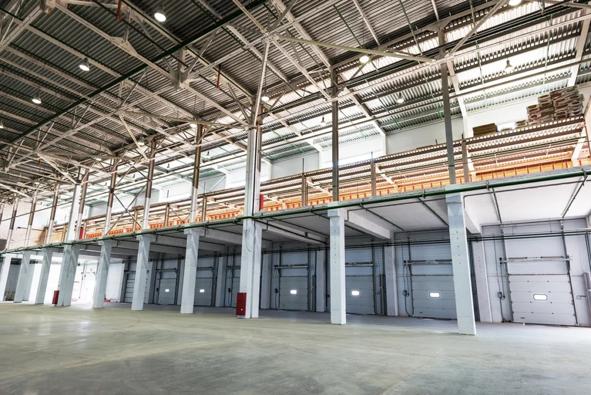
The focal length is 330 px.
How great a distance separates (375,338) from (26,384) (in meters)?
8.91

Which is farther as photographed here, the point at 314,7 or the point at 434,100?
the point at 434,100

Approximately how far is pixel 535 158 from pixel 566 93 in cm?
593

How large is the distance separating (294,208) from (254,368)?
11318mm

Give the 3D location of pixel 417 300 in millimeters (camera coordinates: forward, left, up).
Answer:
(21531, -8019, -6768)

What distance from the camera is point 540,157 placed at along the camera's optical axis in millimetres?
19094

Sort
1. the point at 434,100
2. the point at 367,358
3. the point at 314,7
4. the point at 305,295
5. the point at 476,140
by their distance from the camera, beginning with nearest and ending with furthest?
the point at 367,358 < the point at 314,7 < the point at 476,140 < the point at 434,100 < the point at 305,295

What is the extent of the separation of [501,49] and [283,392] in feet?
63.2

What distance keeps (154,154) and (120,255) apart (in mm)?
18011

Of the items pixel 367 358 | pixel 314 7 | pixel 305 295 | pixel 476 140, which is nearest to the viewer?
pixel 367 358

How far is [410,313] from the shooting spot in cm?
2155

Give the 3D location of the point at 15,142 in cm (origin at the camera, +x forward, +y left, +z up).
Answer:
(2625, 2240, 437)

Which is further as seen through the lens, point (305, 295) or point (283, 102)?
point (305, 295)

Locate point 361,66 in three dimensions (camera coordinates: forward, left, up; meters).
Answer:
(16.53, -3.33, 6.62)

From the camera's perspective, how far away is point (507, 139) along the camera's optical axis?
17594 millimetres

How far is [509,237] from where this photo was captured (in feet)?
64.4

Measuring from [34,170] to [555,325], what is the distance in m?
44.3

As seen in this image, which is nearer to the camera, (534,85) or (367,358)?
(367,358)

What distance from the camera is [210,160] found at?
29906 millimetres

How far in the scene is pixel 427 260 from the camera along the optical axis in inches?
856

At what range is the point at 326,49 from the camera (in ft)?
57.0

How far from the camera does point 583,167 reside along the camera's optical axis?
447 inches

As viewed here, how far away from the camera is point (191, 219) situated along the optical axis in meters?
22.4
